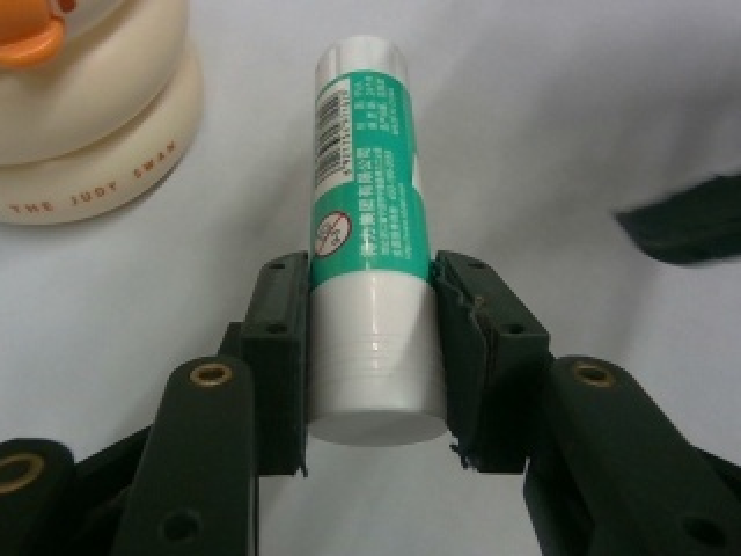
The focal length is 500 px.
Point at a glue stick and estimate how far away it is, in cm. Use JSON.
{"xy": [376, 404], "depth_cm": 7.3}
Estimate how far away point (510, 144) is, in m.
0.20
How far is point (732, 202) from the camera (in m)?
0.11
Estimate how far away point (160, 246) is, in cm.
17.3
